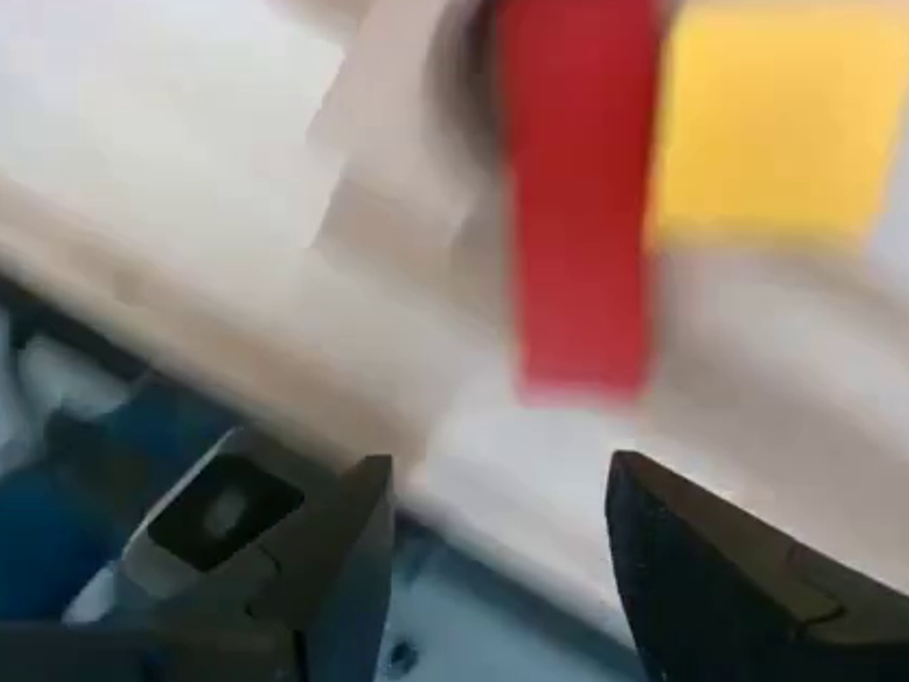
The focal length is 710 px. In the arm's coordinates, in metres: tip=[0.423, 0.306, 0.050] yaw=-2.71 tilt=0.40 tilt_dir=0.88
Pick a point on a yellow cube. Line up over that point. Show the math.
Yellow cube: at (790, 59)
Where the gripper would land: (547, 389)
Error right in the picture ≈ 0.028 m
Error up in the picture ≈ 0.060 m
Picture right, in the arm's axes = (cos(yaw), sin(yaw)) = (cos(-2.71), sin(-2.71)) = (-0.908, -0.418)
Picture up, in the arm's axes = (-sin(yaw), cos(yaw)) = (0.418, -0.908)
Move = error right · picture right + error up · picture up = 0.028 · (-0.908, -0.418) + 0.060 · (0.418, -0.908) = (0.000, -0.066) m
Target = tip + move = (0.423, 0.306) + (0.000, -0.066) = (0.423, 0.240) m
Distance to move = √(0.000² + (-0.066)²) = 0.066 m
Lined up already (within 0.02 m)? 0.066 ≥ 0.02, so no
